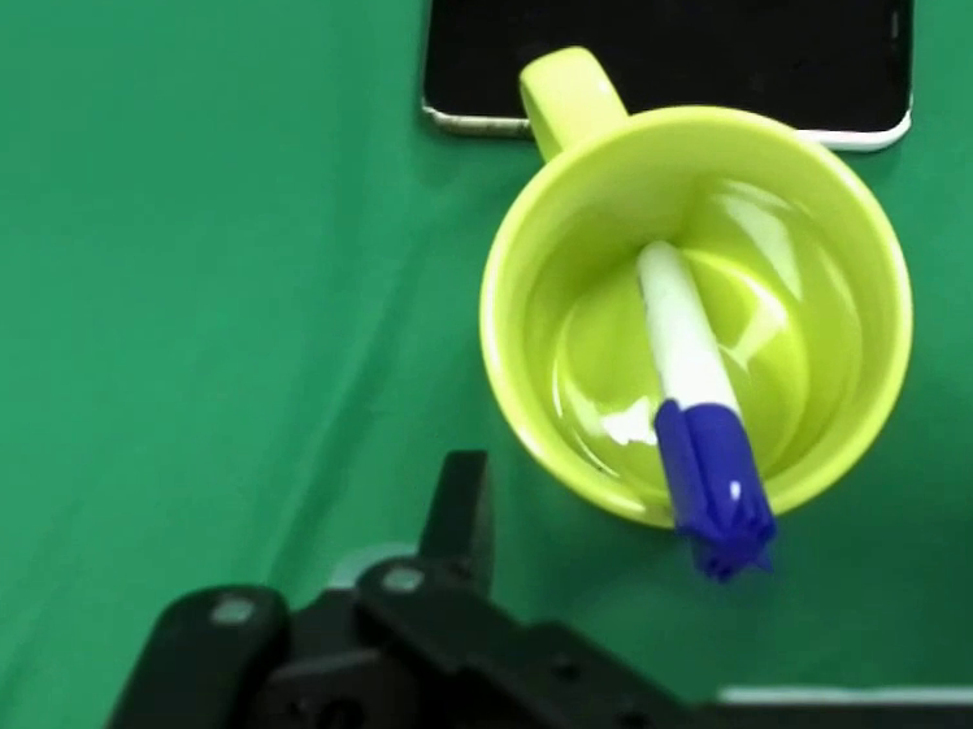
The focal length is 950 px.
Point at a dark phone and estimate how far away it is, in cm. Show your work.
Pixel: (734, 8)
Endpoints: (430, 16), (911, 31)
Apparent size = √((911 − 430)² + (31 − 16)²) = 481 px
Real size ≈ 14.6 cm
Depth = focal length × real size / apparent size = 950 × 14.6 / 481 = 28.8 cm
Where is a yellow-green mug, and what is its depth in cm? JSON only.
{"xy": [700, 177], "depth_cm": 22.0}
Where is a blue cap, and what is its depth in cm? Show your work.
Pixel: (717, 495)
Endpoints: (671, 496), (758, 476)
Apparent size = √((758 − 671)² + (496 − 476)²) = 89 px
Real size ≈ 1.6 cm
Depth = focal length × real size / apparent size = 950 × 1.6 / 89 = 17.1 cm
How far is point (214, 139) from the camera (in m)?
0.301
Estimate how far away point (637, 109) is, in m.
0.287
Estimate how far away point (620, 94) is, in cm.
28.8
